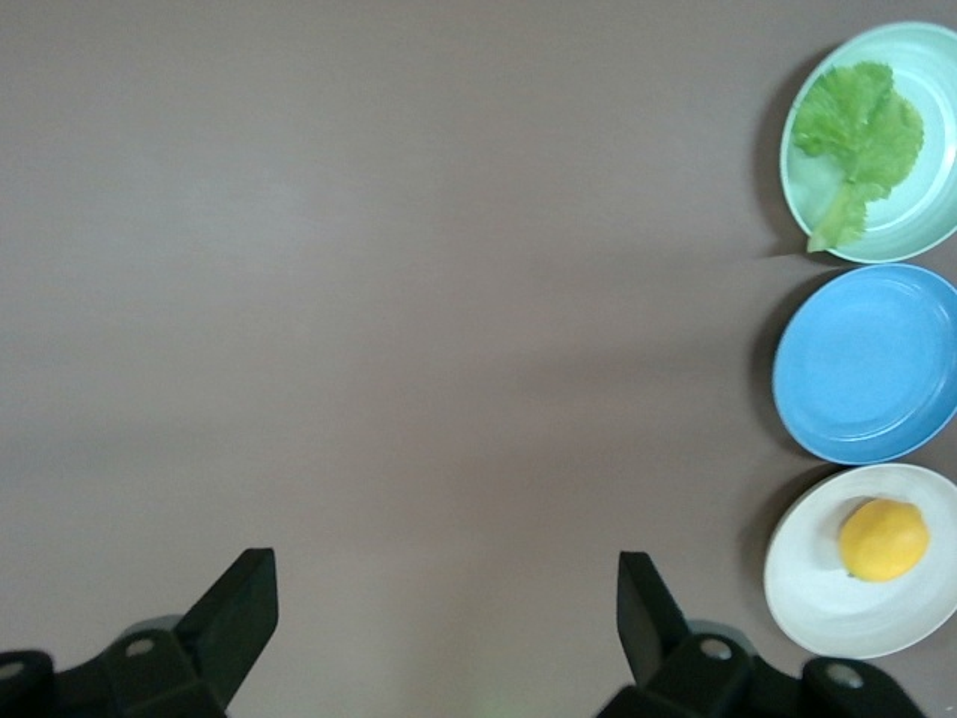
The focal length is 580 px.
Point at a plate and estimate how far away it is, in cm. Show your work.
Position in the image: (865, 359)
Edge pixels: (864, 267), (864, 462)
Span in pixels = 462 - 267 = 195 px
Actual span ≈ 19.8 cm
Depth = focal length · actual span / span in pixels = 580 · 19.8 / 195 = 58.9 cm
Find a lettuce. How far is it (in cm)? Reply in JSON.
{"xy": [853, 120], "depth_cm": 50.1}
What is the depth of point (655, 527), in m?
0.607
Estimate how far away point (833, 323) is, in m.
0.553
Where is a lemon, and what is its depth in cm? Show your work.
Position in the image: (885, 537)
Edge pixels: (842, 559), (922, 519)
Span in pixels = √((922 - 842)² + (559 - 519)²) = 89 px
Actual span ≈ 8.4 cm
Depth = focal length · actual span / span in pixels = 580 · 8.4 / 89 = 54.7 cm
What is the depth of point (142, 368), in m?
0.549
